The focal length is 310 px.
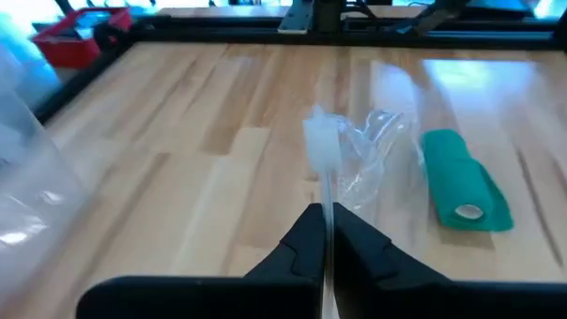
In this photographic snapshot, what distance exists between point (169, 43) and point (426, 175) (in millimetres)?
510

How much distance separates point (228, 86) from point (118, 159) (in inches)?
7.31

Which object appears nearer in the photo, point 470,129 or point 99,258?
point 99,258

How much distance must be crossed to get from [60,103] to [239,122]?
278mm

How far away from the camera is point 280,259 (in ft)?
0.21

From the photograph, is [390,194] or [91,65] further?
[91,65]

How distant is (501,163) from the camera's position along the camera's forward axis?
0.32 meters

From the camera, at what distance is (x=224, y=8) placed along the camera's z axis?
65.2 centimetres

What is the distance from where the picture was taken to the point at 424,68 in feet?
1.50

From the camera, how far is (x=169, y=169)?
351mm

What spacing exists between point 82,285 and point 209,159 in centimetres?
17.0

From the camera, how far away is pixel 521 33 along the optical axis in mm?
482

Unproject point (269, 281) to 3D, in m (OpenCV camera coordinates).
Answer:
(-0.002, 0.014, 0.035)

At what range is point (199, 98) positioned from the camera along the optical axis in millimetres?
445

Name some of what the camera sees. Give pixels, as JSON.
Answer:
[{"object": "clear wrapper", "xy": [355, 166]}]

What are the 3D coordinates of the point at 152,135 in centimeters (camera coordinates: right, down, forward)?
(-16.9, -3.1, 39.5)

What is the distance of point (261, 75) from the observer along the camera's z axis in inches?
18.77
